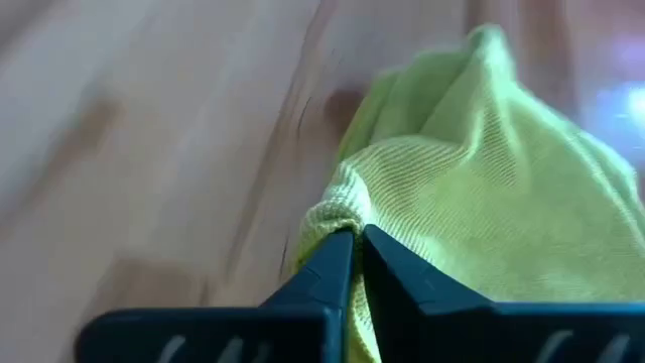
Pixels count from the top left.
range to the surface at (240, 151): 15.3 cm
the surface at (494, 219) distance to camera: 16.0 cm
the surface at (455, 16) distance from lens: 23.4 cm
